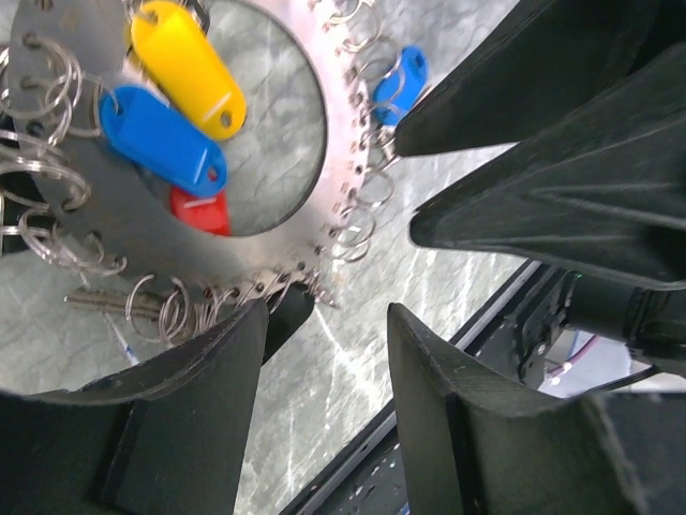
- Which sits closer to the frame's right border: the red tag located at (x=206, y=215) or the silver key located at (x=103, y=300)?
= the red tag
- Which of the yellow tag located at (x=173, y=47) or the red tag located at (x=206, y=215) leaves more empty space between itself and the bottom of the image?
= the yellow tag
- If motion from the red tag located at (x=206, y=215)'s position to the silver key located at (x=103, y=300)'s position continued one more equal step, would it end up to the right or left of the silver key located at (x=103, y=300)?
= left
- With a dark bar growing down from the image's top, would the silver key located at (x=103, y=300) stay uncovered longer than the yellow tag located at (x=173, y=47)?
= yes
